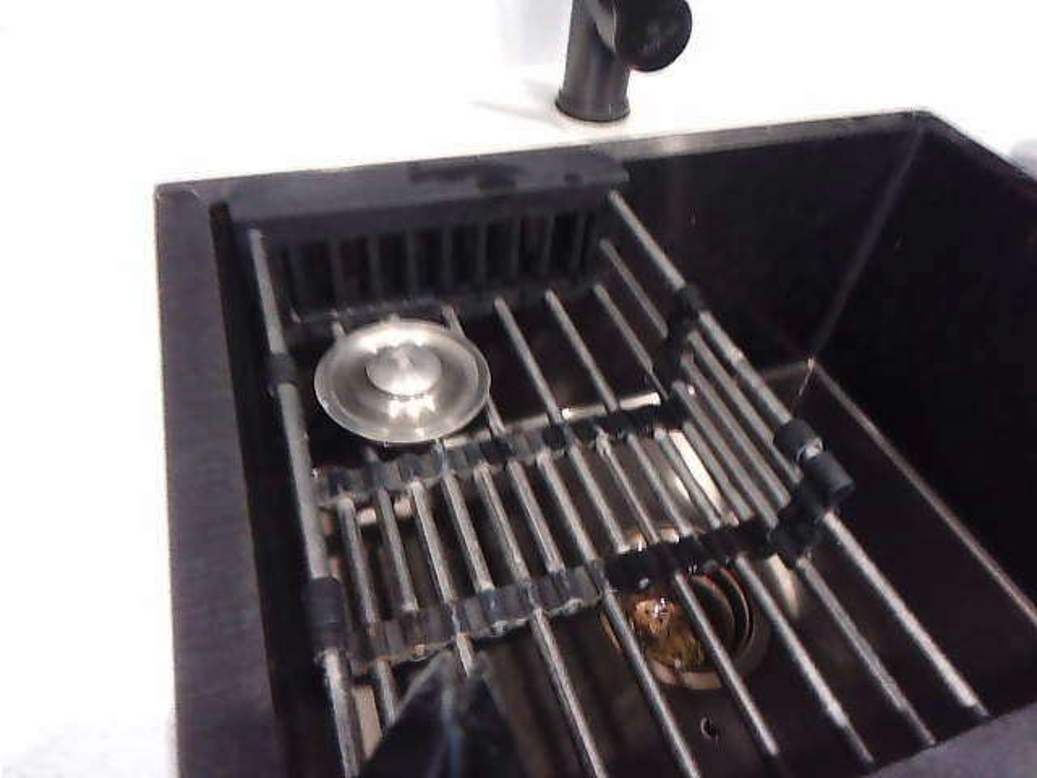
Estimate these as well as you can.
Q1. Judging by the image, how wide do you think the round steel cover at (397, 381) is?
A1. roughly 3.4 inches

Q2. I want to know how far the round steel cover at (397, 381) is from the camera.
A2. Estimated at 14.2 inches.

